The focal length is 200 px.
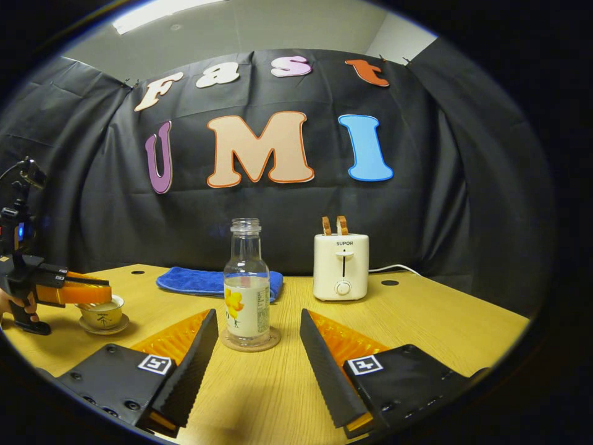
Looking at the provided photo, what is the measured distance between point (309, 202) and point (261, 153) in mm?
246

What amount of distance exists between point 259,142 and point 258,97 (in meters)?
0.247

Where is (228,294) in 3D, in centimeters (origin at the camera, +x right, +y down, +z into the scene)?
(-8.0, 9.9, 21.2)

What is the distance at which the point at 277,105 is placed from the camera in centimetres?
61.4

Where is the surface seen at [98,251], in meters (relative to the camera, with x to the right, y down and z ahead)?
(-1.124, 0.187, 0.681)

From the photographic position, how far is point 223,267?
0.653 m

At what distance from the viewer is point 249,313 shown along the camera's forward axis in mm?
209

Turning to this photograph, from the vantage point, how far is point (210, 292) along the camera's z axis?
1.275 feet

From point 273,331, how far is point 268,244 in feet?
1.277

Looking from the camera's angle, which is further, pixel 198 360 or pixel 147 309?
pixel 147 309

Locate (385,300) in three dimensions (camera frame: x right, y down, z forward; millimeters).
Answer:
(201, 188, 369)

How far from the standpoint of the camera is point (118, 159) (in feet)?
2.206

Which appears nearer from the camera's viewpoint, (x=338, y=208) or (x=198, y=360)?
(x=198, y=360)

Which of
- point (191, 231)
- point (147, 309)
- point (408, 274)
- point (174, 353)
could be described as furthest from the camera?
point (191, 231)

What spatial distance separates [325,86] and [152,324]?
0.973 m

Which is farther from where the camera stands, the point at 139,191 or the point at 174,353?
the point at 139,191

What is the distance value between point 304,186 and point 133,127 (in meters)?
1.022

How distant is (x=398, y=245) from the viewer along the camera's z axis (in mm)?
590

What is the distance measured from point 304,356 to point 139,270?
0.759 meters

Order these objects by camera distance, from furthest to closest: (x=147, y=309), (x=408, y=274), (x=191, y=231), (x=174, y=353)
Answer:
(x=191, y=231) → (x=408, y=274) → (x=147, y=309) → (x=174, y=353)

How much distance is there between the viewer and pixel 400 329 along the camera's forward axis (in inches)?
9.37

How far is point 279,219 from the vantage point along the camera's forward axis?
623 millimetres

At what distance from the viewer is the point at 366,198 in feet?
1.956
